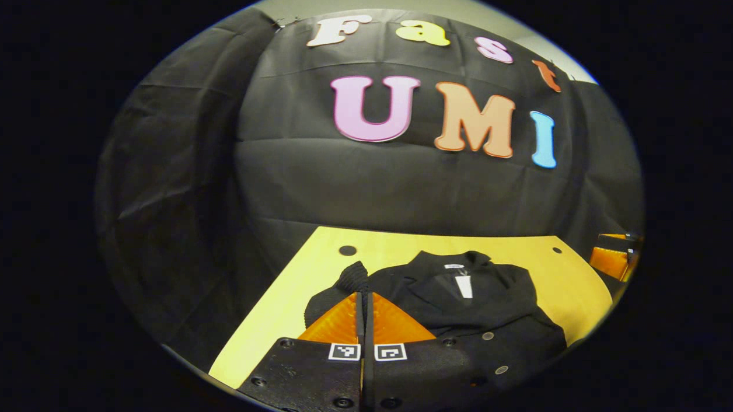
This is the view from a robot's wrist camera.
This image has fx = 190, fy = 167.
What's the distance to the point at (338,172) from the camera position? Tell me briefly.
Depth: 0.624 meters.
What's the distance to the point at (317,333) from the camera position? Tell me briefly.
Depth: 0.073 meters.
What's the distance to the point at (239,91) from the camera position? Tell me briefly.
Depth: 0.477 meters.
